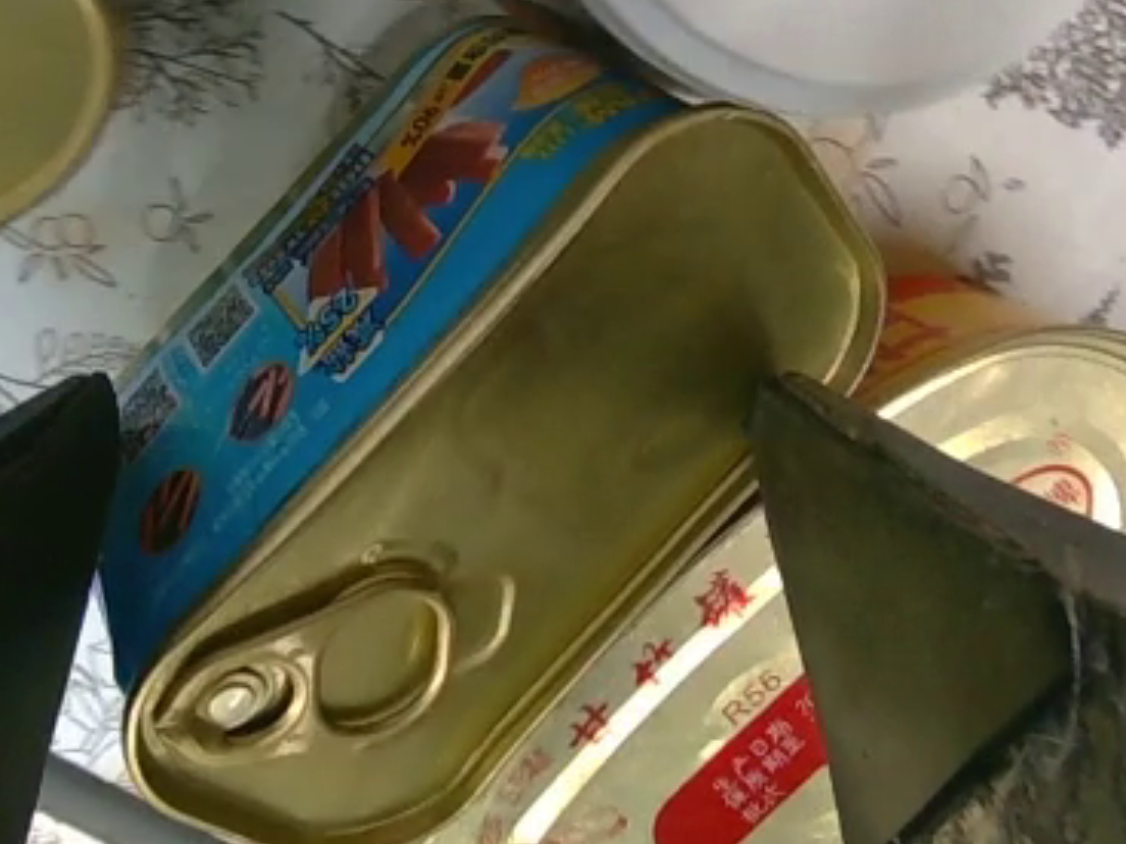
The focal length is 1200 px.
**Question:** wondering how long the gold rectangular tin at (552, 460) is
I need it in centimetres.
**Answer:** About 9.8 centimetres

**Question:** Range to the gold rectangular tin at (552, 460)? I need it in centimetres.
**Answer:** About 13.6 centimetres

